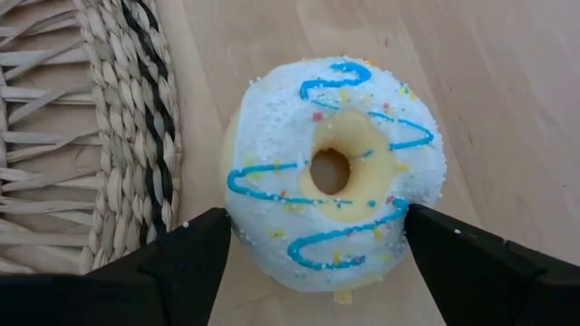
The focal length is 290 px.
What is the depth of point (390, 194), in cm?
9.4
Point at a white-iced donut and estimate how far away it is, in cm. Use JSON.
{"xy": [323, 239], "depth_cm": 8.9}
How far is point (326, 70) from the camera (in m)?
0.094
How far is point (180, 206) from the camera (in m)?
0.113
